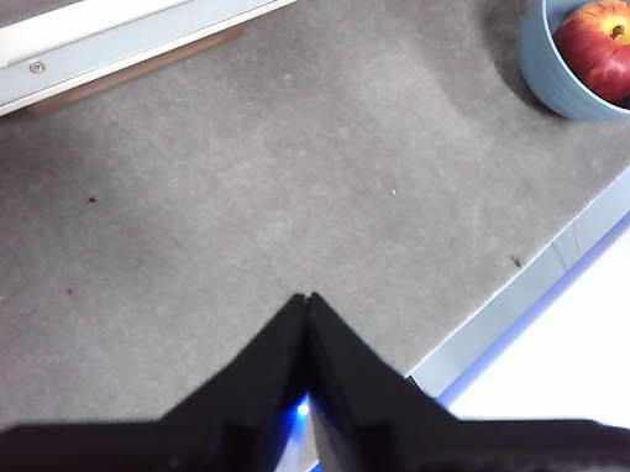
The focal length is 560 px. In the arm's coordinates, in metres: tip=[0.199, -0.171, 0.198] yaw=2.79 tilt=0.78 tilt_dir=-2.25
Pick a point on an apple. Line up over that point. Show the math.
Apple: at (607, 48)
Going straight down, the gripper lands at: (196, 382)
Offset right in the picture ≈ 0.263 m
Offset up in the picture ≈ 0.224 m
Picture right, in the arm's axes = (cos(yaw), sin(yaw)) = (cos(2.79), sin(2.79)) = (-0.939, 0.344)
Picture up, in the arm's axes = (-sin(yaw), cos(yaw)) = (-0.344, -0.939)
Move = offset right × picture right + offset up × picture up = 0.263 × (-0.939, 0.344) + 0.224 × (-0.344, -0.939) = (-0.324, -0.120) m
New position = tip + move = (0.199, -0.171) + (-0.324, -0.120) = (-0.125, -0.291) m
Distance to move = √((-0.324)² + (-0.120)²) = 0.346 m
Already lined up (within 0.02 m)? 0.346 ≥ 0.02, so no
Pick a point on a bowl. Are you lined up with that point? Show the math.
Bowl: at (549, 74)
Going straight down, the gripper lands at: (196, 382)
Offset right in the picture ≈ 0.228 m
Offset up in the picture ≈ 0.208 m
Picture right, in the arm's axes = (cos(yaw), sin(yaw)) = (cos(2.79), sin(2.79)) = (-0.939, 0.344)
Picture up, in the arm's axes = (-sin(yaw), cos(yaw)) = (-0.344, -0.939)
Move = offset right × picture right + offset up × picture up = 0.228 × (-0.939, 0.344) + 0.208 × (-0.344, -0.939) = (-0.286, -0.117) m
New position = tip + move = (0.199, -0.171) + (-0.286, -0.117) = (-0.087, -0.288) m
Distance to move = √((-0.286)² + (-0.117)²) = 0.309 m
Lined up (within 0.02 m)? 0.309 ≥ 0.02, so no
